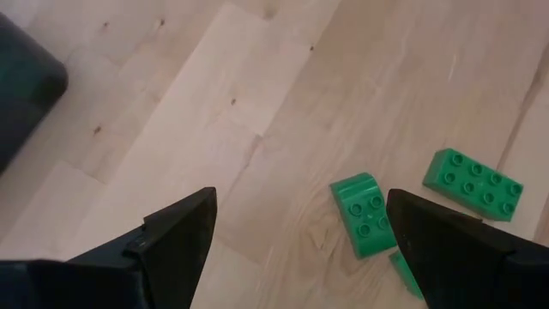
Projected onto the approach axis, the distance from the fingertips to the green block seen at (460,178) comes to 4 in.
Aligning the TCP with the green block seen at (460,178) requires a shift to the right.
